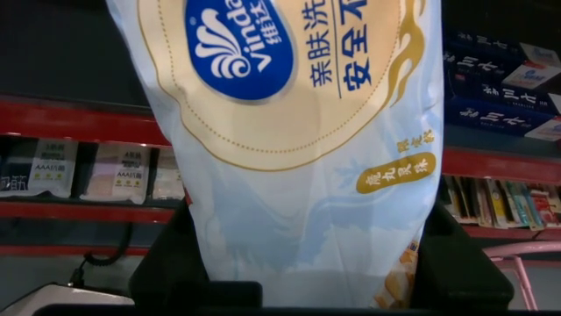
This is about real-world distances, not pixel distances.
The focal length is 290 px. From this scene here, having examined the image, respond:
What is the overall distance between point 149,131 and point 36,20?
6.92 inches

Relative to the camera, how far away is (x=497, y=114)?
1.230 ft

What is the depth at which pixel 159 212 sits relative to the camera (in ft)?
2.22

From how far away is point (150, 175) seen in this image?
26.75 inches

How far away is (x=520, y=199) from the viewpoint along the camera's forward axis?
90.1 centimetres

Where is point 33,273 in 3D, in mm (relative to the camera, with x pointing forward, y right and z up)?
(960, -829, -389)

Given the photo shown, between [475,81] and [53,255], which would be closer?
[475,81]

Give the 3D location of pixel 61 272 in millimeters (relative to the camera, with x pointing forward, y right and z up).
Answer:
(973, -745, -391)

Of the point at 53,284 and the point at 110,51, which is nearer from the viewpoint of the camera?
the point at 110,51

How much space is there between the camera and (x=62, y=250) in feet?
3.19

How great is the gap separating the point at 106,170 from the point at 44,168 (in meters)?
0.11

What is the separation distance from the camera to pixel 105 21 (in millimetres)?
329

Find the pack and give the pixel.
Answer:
(298,132)

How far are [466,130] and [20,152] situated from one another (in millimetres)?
850

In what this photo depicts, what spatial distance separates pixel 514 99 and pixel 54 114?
21.22 inches

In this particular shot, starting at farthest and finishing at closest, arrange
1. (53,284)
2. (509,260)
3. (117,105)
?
(53,284)
(509,260)
(117,105)

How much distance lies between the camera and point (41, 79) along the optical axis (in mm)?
290

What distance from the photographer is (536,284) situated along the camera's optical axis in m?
1.28
